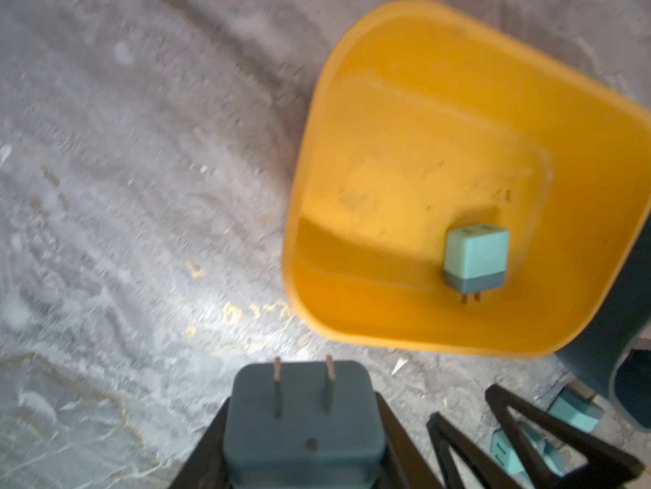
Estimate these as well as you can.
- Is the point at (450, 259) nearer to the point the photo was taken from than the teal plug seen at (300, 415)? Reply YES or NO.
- NO.
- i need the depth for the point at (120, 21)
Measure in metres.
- Close to 0.144 metres.
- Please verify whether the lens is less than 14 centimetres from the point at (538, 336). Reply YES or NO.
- NO.
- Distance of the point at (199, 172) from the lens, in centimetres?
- Looks like 17.5 centimetres.
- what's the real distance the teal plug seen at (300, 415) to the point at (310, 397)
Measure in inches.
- About 0.2 inches apart.
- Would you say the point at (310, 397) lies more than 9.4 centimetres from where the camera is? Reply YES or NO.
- NO.
